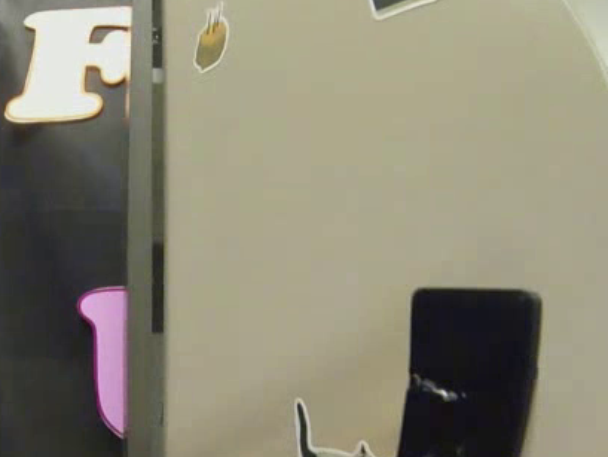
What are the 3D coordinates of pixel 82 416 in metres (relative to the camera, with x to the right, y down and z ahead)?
(-0.350, 0.344, 0.650)

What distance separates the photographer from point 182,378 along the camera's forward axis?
0.242m

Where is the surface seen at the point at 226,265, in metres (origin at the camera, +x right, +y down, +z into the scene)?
(-0.037, 0.020, 0.226)

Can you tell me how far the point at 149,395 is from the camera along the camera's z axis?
0.249 meters

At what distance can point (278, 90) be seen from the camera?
20.8 centimetres

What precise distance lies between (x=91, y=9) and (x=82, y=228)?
1.592 feet

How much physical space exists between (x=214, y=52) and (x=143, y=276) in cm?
15.1

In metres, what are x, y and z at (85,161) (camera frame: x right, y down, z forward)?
(-0.344, -0.136, 0.712)

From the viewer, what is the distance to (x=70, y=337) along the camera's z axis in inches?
26.14

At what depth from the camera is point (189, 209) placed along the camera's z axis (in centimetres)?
25.2

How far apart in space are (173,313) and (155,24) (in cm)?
22.3

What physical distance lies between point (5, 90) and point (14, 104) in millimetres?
47

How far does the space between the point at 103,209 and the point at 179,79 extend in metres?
0.505

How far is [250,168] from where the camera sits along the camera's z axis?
8.62 inches

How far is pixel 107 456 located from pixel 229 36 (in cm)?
74.3

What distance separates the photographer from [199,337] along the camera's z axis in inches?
9.29

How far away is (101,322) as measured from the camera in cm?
63.3

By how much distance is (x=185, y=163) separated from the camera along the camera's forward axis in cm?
26.0
